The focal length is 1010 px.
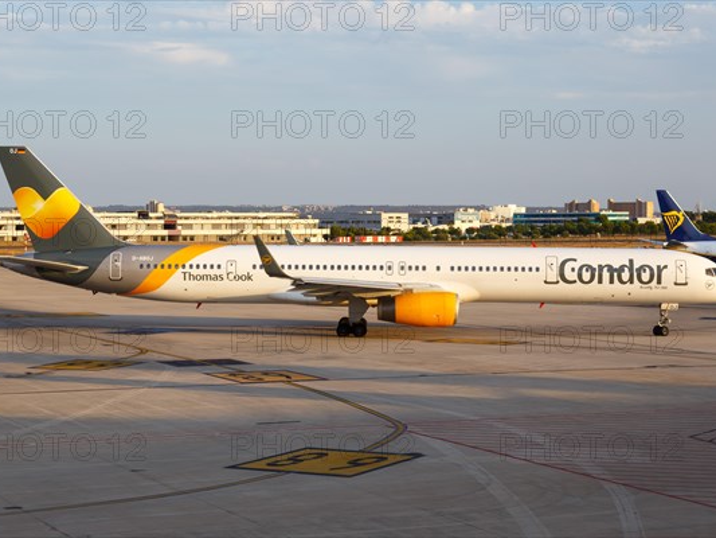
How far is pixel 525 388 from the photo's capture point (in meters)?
28.9

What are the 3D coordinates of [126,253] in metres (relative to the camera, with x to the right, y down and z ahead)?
(-9.57, -0.64, 42.08)

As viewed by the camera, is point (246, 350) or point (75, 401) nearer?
point (75, 401)

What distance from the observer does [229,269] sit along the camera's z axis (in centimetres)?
4203

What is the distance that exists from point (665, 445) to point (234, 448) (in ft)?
29.7

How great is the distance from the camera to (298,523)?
50.8ft

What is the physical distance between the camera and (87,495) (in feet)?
55.6

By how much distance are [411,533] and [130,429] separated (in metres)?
9.54

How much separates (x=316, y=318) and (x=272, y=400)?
75.3 ft

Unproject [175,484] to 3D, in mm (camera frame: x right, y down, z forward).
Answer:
(-3187, 3762, 17718)

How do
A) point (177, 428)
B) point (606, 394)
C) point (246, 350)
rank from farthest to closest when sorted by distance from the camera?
1. point (246, 350)
2. point (606, 394)
3. point (177, 428)

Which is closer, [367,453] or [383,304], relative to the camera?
[367,453]

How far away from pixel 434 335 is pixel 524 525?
26.3 m

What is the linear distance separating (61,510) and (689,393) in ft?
60.6

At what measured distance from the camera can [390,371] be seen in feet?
104

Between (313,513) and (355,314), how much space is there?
25.0 m

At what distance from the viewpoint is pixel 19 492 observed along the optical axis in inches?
672

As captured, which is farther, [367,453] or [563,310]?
[563,310]

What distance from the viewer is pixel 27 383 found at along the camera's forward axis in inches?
1134

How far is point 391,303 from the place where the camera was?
39307 millimetres

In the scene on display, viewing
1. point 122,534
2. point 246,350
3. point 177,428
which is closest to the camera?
point 122,534

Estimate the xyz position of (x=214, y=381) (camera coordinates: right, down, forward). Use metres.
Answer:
(-4.18, 3.27, 29.57)

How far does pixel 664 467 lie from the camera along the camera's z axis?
19.5 metres
